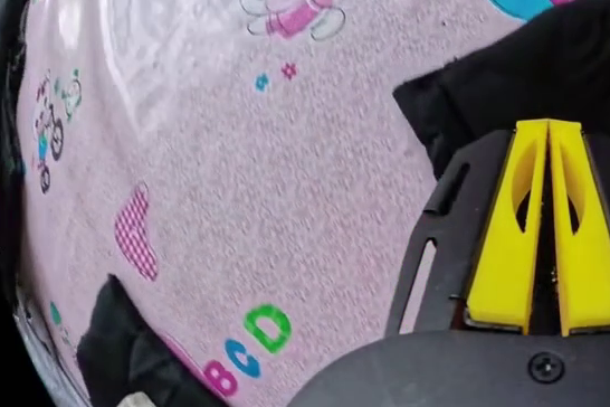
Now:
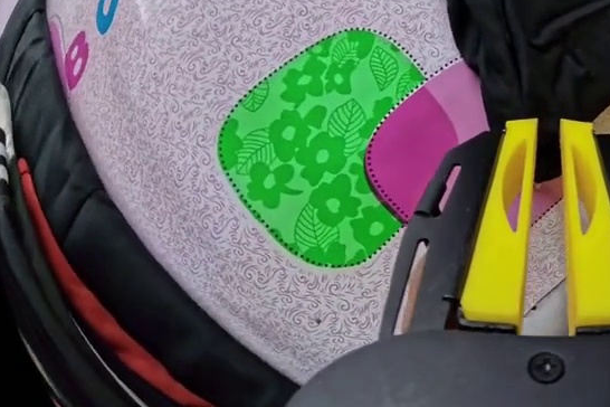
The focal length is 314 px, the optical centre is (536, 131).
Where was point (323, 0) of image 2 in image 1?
hidden
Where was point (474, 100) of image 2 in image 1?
hidden
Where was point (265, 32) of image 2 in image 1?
hidden
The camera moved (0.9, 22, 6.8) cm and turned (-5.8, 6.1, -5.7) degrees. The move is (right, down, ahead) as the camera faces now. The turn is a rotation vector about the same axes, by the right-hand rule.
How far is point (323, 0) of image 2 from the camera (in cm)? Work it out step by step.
In image 1: hidden, so can't triangulate
Depth: about 14.5 cm
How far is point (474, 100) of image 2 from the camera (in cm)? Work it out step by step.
In image 1: hidden, so can't triangulate
Depth: about 18.3 cm
